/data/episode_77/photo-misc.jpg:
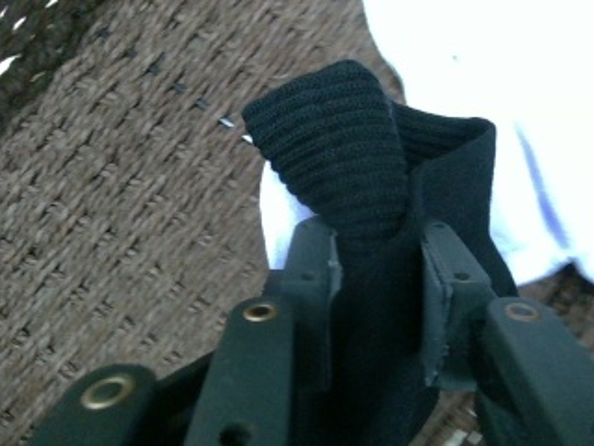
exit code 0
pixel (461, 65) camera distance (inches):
7
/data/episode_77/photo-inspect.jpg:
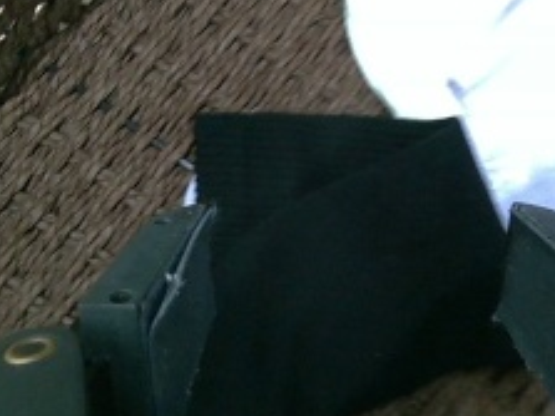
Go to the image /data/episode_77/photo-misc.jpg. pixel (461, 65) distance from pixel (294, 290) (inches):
6
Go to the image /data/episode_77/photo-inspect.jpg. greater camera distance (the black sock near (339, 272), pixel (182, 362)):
black sock near (339, 272)
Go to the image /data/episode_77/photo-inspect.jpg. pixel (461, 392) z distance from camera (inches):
8
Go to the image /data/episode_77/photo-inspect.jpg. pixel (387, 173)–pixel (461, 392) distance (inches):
3
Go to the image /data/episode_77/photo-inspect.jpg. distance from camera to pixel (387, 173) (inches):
7
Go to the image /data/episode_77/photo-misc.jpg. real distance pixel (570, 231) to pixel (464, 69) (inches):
3
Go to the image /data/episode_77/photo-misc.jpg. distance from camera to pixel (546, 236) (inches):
7
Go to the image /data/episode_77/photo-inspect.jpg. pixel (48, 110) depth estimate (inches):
8
